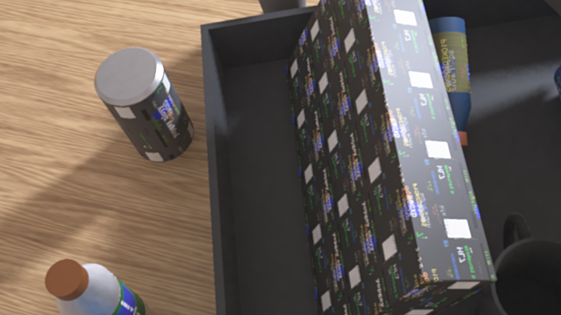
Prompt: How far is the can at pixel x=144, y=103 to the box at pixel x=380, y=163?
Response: Around 0.239 meters.

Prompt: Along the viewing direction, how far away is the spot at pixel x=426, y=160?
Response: Around 0.461 meters.

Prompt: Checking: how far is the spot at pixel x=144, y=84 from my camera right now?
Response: Around 0.600 meters.

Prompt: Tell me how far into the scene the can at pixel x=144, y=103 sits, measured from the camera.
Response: Around 0.603 meters.

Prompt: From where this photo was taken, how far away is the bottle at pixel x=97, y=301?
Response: Around 0.526 meters.

